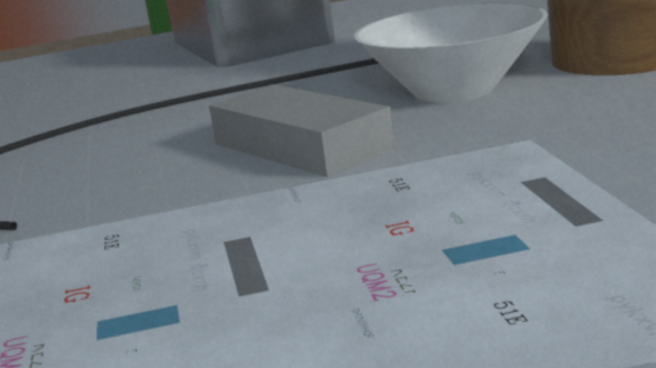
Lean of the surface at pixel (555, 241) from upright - 90 deg
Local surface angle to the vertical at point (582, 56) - 3 deg
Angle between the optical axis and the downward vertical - 70 deg
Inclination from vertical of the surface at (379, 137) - 0 deg
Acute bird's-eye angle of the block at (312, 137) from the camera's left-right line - 50 deg
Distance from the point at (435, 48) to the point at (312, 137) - 10 centimetres
